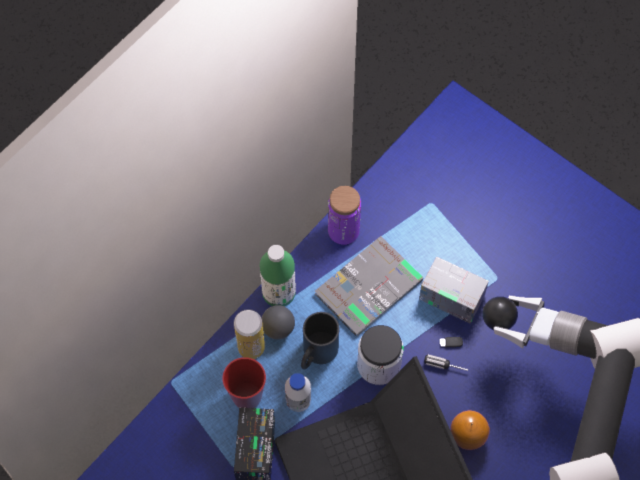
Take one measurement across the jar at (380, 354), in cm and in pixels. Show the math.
True span ~ 8.3 cm
Edge pixels: (358, 353), (402, 356)
Apparent span = sqrt((402 - 358)**2 + (356 - 353)**2) = 44 px
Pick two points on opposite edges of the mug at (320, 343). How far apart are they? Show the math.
True span ~ 10.3 cm
Edge pixels: (320, 312), (320, 363)
Apparent span = 363 - 312 = 51 px
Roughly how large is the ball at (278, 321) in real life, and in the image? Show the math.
True span ~ 6.2 cm
Edge pixels: (262, 324), (294, 319)
Apparent span = sqrt((294 - 262)**2 + (324 - 319)**2) = 32 px
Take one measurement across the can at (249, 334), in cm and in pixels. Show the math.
True span ~ 4.9 cm
Edge pixels: (236, 336), (262, 333)
Apparent span = sqrt((262 - 236)**2 + (336 - 333)**2) = 26 px
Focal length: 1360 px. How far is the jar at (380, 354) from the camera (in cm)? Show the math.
Distance = focal length * true span / apparent span = 1360 * 8.3 / 44 = 256.5 cm
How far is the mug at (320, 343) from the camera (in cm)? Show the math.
Distance = focal length * true span / apparent span = 1360 * 10.3 / 51 = 274.7 cm
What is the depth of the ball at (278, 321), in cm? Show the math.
Distance = focal length * true span / apparent span = 1360 * 6.2 / 32 = 263.5 cm
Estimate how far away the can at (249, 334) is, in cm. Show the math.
Distance = focal length * true span / apparent span = 1360 * 4.9 / 26 = 256.3 cm
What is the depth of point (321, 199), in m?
3.657
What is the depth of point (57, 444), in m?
3.191
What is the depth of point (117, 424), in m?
3.448
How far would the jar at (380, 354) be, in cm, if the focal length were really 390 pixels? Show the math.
Distance = focal length * true span / apparent span = 390 * 8.3 / 44 = 73.6 cm
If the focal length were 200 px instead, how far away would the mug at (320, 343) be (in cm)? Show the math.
Distance = focal length * true span / apparent span = 200 * 10.3 / 51 = 40.4 cm
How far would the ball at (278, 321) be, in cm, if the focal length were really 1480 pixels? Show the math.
Distance = focal length * true span / apparent span = 1480 * 6.2 / 32 = 286.8 cm
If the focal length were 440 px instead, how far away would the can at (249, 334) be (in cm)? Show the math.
Distance = focal length * true span / apparent span = 440 * 4.9 / 26 = 82.9 cm
